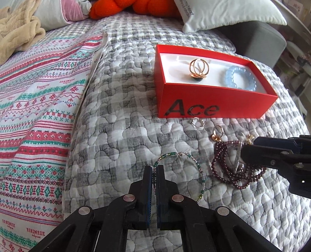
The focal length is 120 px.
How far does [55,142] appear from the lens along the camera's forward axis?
202mm

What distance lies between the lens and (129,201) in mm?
74

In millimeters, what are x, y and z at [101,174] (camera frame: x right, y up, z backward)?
(-58, -47, -141)

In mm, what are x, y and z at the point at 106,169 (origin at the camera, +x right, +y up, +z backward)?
(-53, -42, -144)

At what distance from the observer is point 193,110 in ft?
0.573

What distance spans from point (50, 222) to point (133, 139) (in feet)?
0.591

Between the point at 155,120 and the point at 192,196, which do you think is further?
the point at 155,120

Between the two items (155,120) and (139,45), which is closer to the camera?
(155,120)

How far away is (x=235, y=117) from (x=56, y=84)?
0.366 meters

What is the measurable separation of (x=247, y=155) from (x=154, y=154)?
3.98 inches

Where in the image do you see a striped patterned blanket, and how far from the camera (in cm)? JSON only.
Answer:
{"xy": [35, 108], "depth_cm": 22.6}

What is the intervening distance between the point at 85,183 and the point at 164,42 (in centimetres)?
32.8

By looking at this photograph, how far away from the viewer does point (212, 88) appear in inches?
5.56

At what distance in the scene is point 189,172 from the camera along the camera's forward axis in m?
0.146

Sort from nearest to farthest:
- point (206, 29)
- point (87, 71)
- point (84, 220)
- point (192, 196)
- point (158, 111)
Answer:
1. point (84, 220)
2. point (192, 196)
3. point (158, 111)
4. point (87, 71)
5. point (206, 29)

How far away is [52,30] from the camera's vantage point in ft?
1.553

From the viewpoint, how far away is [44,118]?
0.200 metres

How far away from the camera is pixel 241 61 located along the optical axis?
0.201 m
